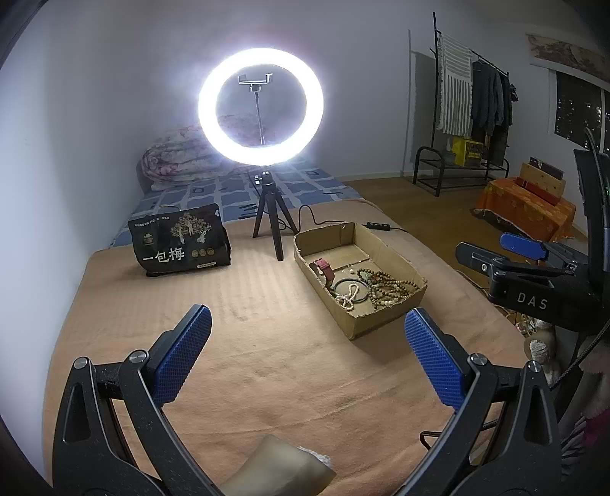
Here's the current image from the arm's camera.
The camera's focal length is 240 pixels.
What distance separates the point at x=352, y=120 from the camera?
approx. 1711 millimeters

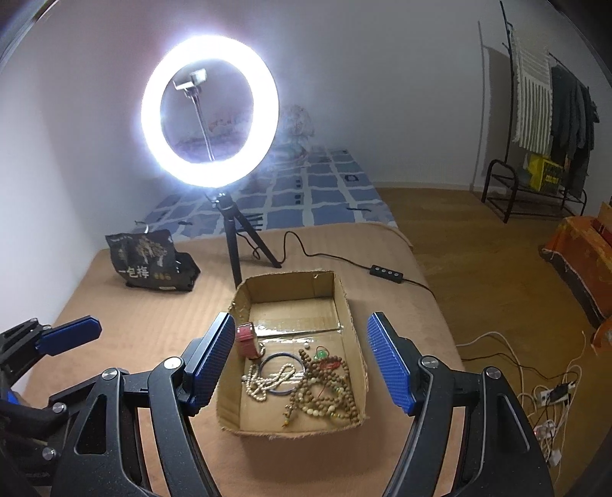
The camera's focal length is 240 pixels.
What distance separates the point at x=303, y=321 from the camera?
approx. 382 millimeters

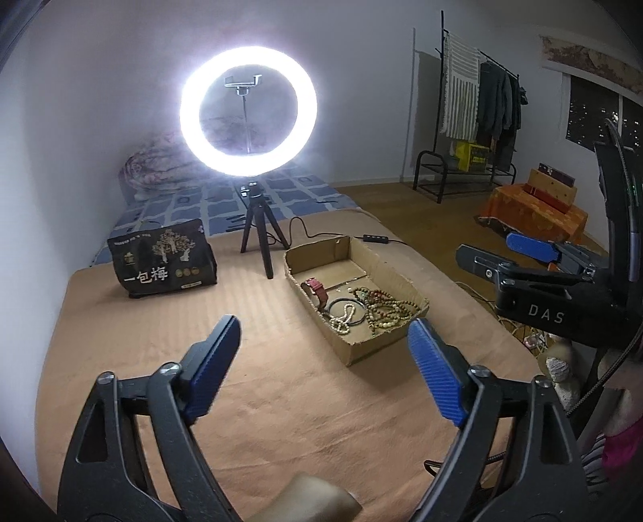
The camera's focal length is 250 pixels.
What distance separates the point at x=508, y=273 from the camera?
approx. 114 millimeters

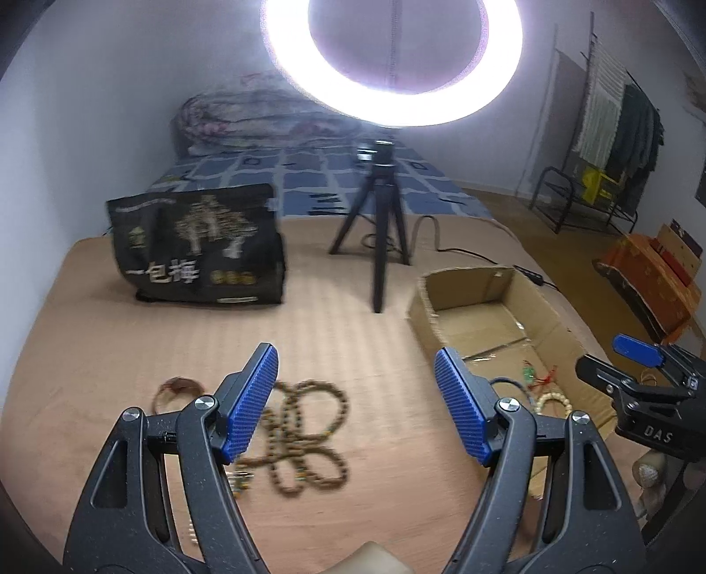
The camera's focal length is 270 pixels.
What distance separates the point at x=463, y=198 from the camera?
approx. 709 millimeters

